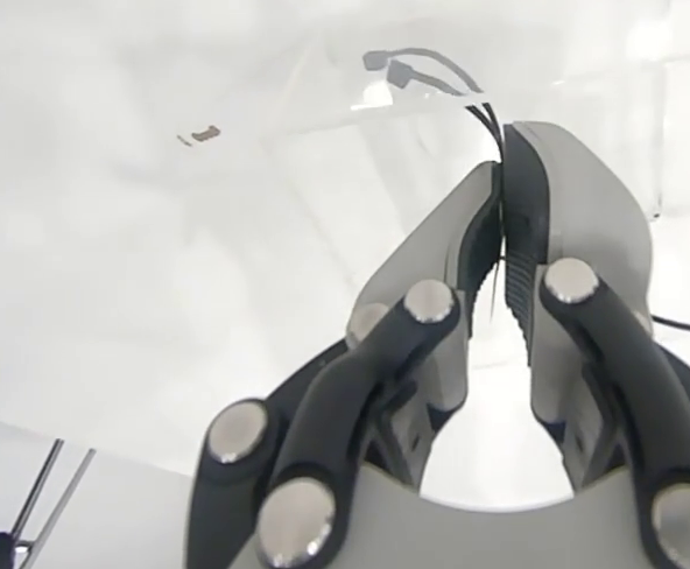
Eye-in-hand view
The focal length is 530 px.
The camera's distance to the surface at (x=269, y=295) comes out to 21 centimetres.
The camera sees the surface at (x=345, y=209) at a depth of 17 centimetres.
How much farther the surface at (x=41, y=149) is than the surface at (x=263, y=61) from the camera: 3 centimetres.
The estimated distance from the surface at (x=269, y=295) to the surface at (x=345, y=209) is 5 centimetres.
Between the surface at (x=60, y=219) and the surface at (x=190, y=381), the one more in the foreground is the surface at (x=60, y=219).
